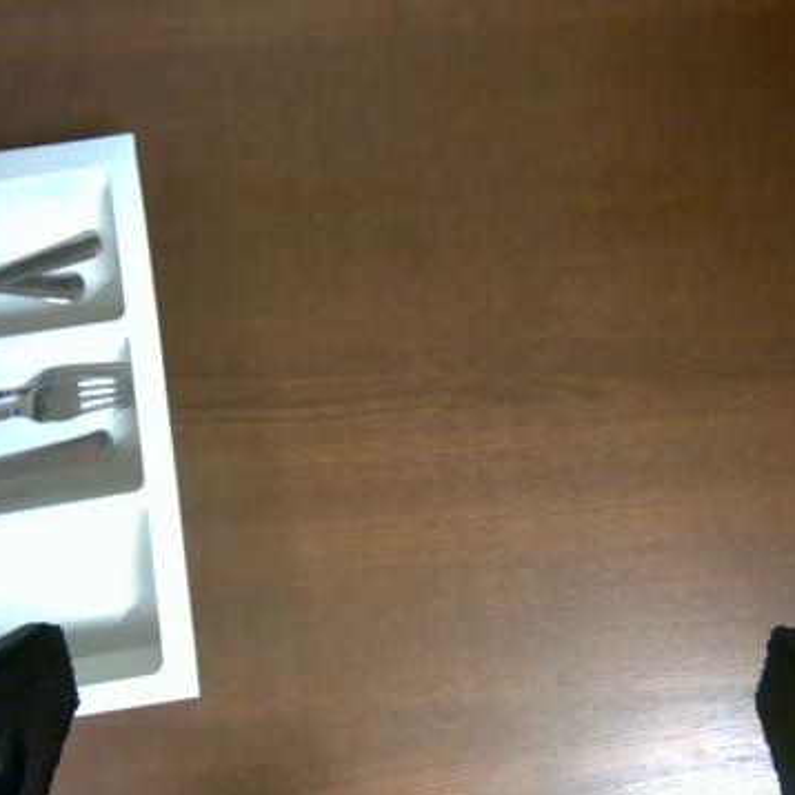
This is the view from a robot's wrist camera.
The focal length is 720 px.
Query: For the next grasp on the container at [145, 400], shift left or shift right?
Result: left
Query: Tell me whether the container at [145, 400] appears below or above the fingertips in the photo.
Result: above
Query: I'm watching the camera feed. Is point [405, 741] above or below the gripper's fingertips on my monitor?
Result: below
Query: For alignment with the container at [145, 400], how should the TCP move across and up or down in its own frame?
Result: 6.1 in to the left, 4.1 in down
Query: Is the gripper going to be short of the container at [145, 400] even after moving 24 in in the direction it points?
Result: no
